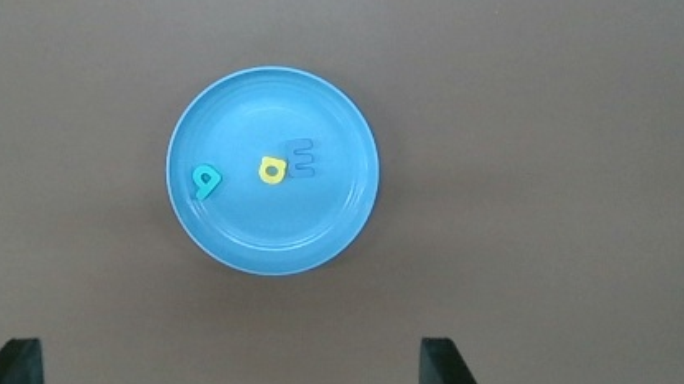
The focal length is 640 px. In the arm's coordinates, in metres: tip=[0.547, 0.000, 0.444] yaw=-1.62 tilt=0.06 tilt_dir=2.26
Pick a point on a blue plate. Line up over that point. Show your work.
Blue plate: at (271, 157)
Going straight down, the gripper lands at: (285, 115)
Error right in the image ≈ -0.014 m
Error up in the image ≈ -0.040 m
Image right, in the arm's axes = (cos(yaw), sin(yaw)) = (cos(-1.62), sin(-1.62)) = (-0.049, -0.999)
Image up, in the arm's axes = (-sin(yaw), cos(yaw)) = (0.999, -0.049)
Move = error right × image right + error up × image up = -0.014 × (-0.049, -0.999) + (-0.040) × (0.999, -0.049) = (-0.039, 0.016) m
Target = tip + move = (0.547, 0.000) + (-0.039, 0.016) = (0.508, 0.016) m
Distance to move = √((-0.039)² + 0.016²) = 0.042 m
Lined up before moving (within 0.02 m)? 0.042 ≥ 0.02, so no
